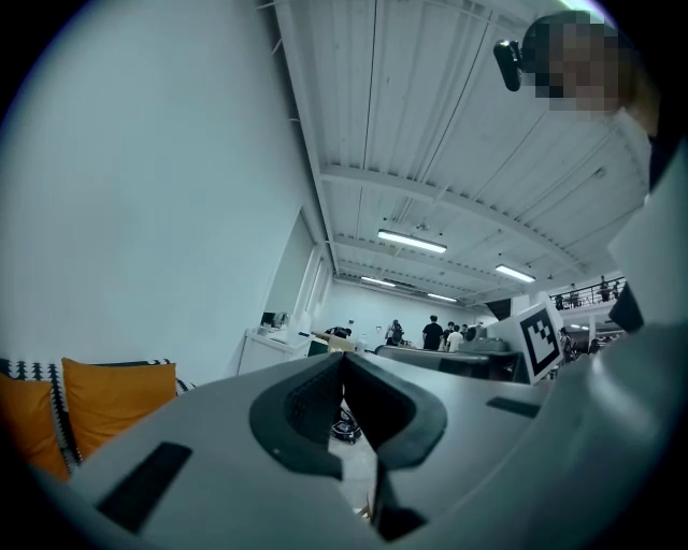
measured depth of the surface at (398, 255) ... 3.59 m
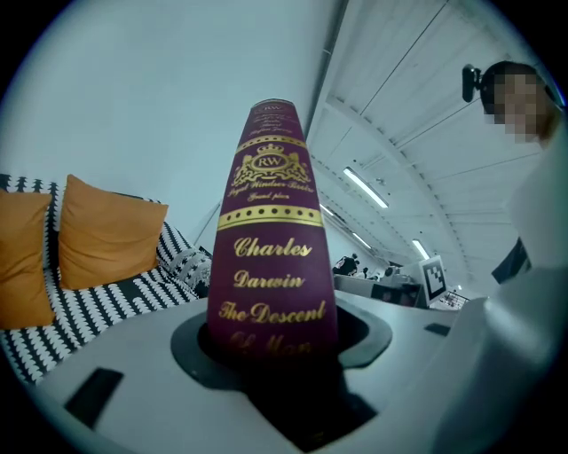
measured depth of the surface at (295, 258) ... 0.07 m
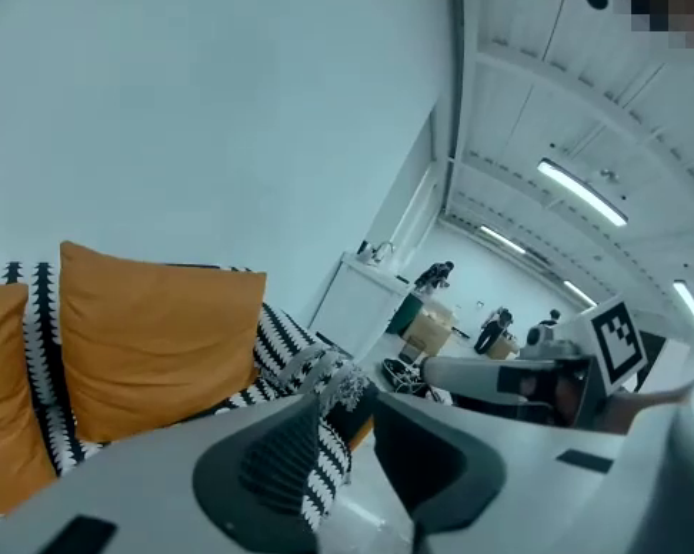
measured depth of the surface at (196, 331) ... 0.42 m
